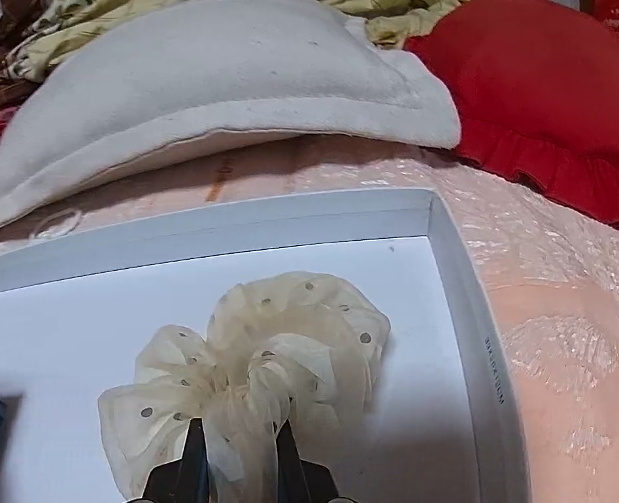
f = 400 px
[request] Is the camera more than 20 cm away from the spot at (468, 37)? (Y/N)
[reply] Y.
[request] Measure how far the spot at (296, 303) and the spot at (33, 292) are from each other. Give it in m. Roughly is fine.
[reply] It comes to 0.20 m.
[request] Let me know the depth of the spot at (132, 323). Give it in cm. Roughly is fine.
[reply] Looks like 20 cm.
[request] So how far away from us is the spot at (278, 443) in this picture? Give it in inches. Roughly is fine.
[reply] Approximately 4 in.
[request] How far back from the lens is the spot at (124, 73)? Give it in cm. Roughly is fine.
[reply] It's about 26 cm away.
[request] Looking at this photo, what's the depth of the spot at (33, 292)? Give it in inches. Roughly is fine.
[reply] The spot at (33, 292) sits about 9 in away.
